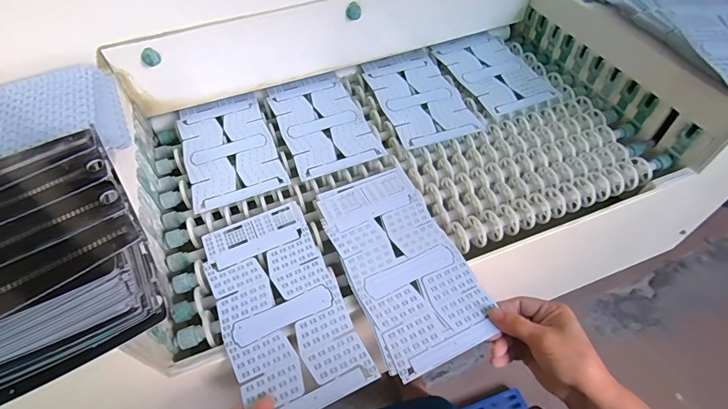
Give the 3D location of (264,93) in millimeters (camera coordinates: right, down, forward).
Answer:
(-170, -189, 678)

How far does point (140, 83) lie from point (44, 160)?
280mm

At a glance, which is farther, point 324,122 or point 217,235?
point 324,122

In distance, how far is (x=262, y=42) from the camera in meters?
0.63

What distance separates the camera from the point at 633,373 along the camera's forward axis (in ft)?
4.27

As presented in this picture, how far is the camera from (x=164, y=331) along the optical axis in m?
0.43

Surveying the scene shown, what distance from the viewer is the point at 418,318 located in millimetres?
423

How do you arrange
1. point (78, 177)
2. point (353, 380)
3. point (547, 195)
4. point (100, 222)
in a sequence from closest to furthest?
point (100, 222) < point (78, 177) < point (353, 380) < point (547, 195)

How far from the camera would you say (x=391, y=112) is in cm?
63.3

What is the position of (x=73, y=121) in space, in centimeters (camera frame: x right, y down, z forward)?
(-33.0, -9.4, 45.2)

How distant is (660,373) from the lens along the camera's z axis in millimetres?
1271

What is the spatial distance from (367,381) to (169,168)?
16.98 inches

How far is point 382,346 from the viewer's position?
0.41 metres

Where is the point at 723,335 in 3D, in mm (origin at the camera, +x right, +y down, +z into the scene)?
(1208, 439, 1336)

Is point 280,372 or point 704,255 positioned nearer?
point 280,372

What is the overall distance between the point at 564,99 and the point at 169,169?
645mm

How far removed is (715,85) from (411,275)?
17.57 inches

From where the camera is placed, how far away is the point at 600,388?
1.198 ft

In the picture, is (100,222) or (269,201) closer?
(100,222)

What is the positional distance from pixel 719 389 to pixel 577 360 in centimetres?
131.6

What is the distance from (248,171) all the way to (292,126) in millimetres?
106

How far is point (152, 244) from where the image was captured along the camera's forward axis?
485 millimetres

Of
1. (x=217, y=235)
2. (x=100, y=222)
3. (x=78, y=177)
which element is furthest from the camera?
(x=217, y=235)
